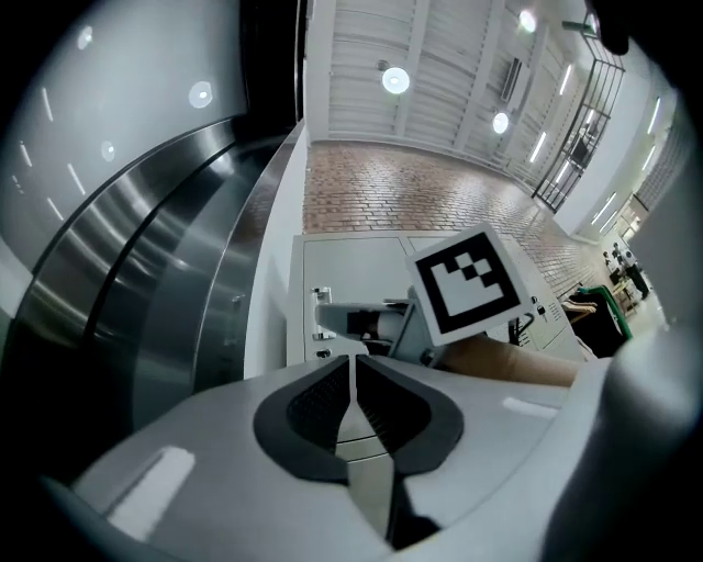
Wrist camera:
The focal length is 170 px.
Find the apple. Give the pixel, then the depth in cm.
not visible
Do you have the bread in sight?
no
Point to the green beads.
not in view
